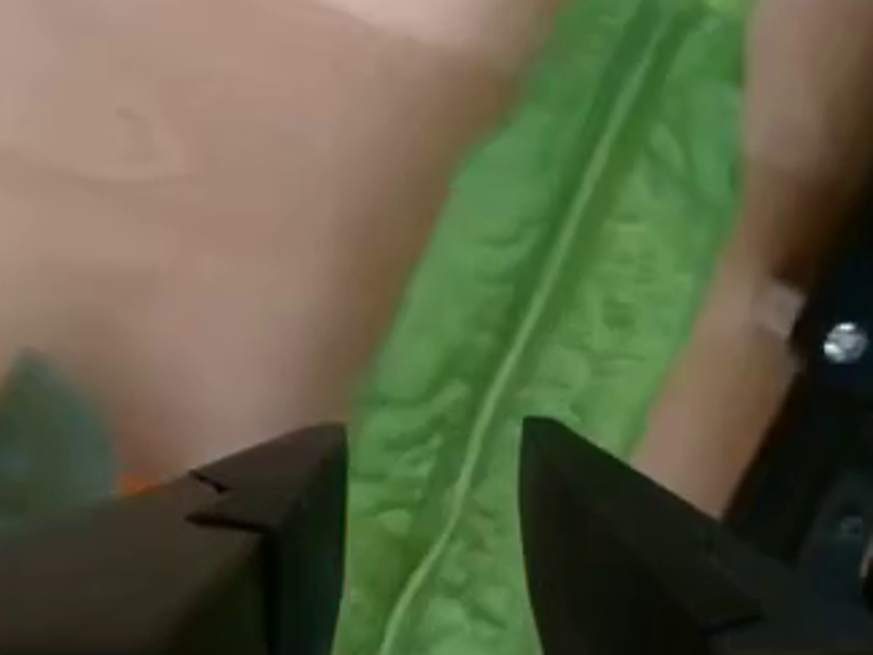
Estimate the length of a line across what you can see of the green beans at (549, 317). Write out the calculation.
Actual size ≈ 5.1 cm
Opposite edges: (418, 259), (667, 369)
Apparent size = √((667 - 418)² + (369 - 259)²) = 272 px
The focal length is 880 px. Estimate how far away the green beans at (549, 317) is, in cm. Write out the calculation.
Distance = focal length × actual size / apparent size = 880 × 5.1 / 272 = 16.5 cm
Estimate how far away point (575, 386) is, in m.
0.162
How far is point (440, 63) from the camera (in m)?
0.183
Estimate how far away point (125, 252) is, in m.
0.185
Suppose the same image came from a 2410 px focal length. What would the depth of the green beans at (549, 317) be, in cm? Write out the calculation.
Distance = focal length × actual size / apparent size = 2410 × 5.1 / 272 = 45.2 cm
